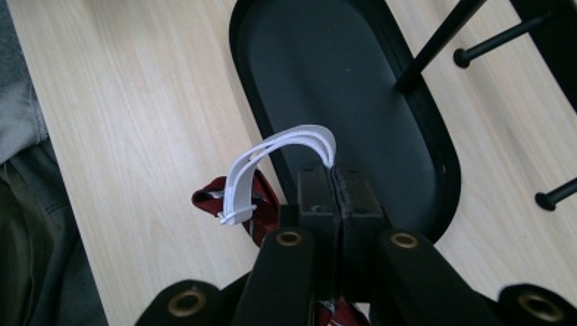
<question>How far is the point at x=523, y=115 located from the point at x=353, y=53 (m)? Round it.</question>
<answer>0.18 meters</answer>
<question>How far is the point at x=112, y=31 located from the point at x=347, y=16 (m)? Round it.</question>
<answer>0.25 meters</answer>
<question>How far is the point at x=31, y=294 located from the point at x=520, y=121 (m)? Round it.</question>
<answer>0.56 meters</answer>
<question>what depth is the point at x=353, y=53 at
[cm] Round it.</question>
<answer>32 centimeters</answer>
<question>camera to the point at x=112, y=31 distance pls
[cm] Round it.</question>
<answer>34 centimeters</answer>
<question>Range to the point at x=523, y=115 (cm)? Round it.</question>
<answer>31 centimeters</answer>
